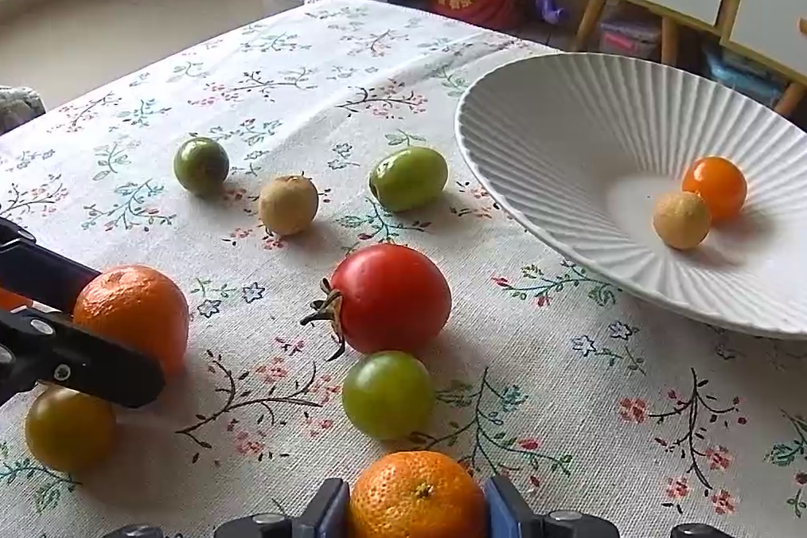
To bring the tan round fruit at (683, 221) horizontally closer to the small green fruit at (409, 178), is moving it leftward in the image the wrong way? no
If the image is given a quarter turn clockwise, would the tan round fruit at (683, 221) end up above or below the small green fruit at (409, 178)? below
